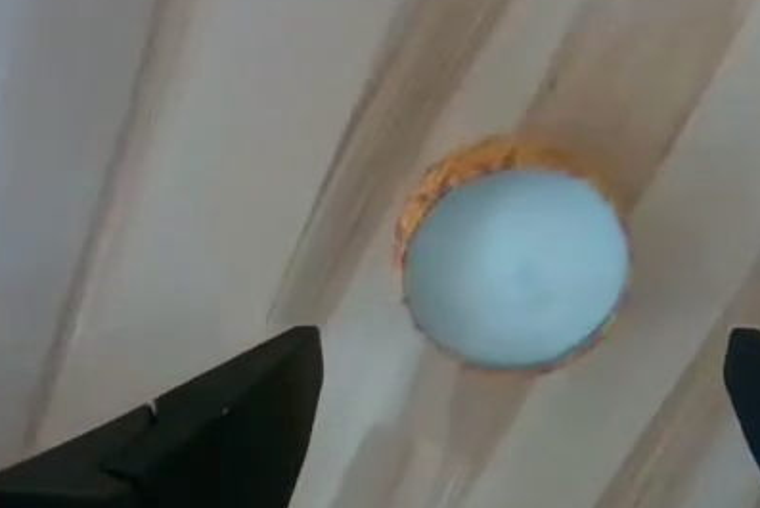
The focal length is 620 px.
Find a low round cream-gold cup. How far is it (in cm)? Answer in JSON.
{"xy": [517, 265], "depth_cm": 15.9}
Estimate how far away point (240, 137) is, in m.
0.174
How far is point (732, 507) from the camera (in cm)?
23.4
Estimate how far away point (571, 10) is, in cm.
16.8
